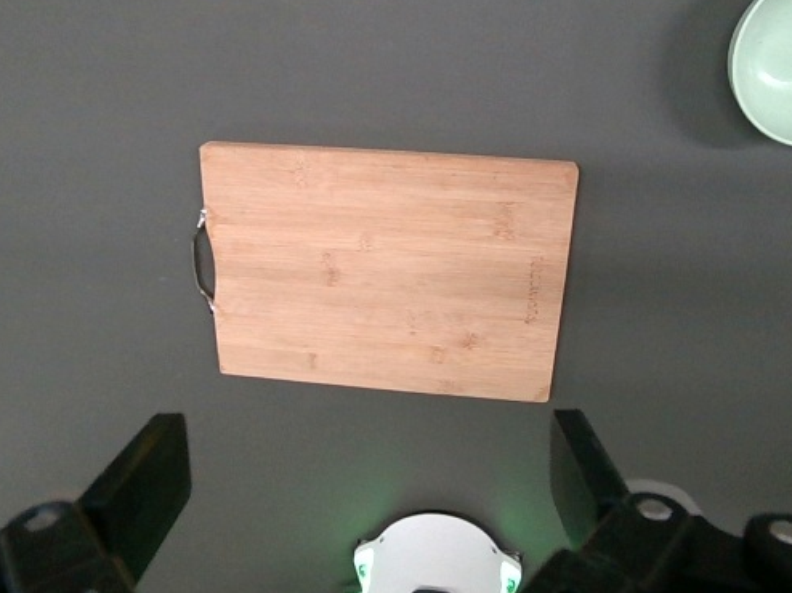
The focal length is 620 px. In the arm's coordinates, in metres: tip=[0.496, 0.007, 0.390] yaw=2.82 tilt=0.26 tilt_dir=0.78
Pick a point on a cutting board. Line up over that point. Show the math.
Cutting board: pixel (375, 270)
Where the gripper would land: (450, 145)
Offset right in the image ≈ -0.068 m
Offset up in the image ≈ -0.113 m
Image right, in the arm's axes = (cos(yaw), sin(yaw)) = (cos(2.82), sin(2.82)) = (-0.949, 0.316)
Image up, in the arm's axes = (-sin(yaw), cos(yaw)) = (-0.316, -0.949)
Move = offset right * image right + offset up * image up = -0.068 * (-0.949, 0.316) + (-0.113) * (-0.316, -0.949) = (0.100, 0.086) m
Goal = tip + move = (0.496, 0.007) + (0.100, 0.086) = (0.596, 0.093) m
Length of the move = sqrt(0.100^2 + 0.086^2) = 0.132 m
Lined up before moving (within 0.02 m)? 0.132 >= 0.02, so no
